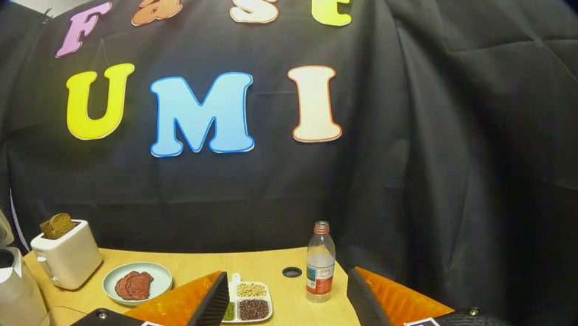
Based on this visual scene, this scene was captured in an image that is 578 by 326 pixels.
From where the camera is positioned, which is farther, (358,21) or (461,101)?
(358,21)

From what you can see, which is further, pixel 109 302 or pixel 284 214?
pixel 284 214

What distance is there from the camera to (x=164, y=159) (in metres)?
0.73

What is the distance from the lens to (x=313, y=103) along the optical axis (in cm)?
77.8

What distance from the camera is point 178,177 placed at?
0.74 meters

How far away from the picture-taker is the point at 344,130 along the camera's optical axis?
794 millimetres

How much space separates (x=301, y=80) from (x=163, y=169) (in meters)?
0.59

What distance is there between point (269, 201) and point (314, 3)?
3.124 ft

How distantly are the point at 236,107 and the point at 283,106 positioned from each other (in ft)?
0.52

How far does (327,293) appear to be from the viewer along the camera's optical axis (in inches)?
17.39

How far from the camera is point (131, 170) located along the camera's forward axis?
0.71 m

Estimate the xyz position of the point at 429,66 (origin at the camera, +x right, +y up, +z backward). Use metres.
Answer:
(0.474, 0.375, -0.629)

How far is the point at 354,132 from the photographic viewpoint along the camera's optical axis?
2.620 ft

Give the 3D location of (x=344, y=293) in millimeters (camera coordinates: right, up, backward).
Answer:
(136, -350, -468)

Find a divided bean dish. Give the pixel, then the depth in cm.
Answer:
(246, 306), 42.3 cm

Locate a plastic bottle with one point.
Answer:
(320,262)

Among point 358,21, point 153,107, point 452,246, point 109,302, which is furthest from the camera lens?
point 358,21

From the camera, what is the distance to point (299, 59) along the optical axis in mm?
785

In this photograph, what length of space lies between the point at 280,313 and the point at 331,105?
0.73 meters

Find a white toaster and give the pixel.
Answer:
(66,255)
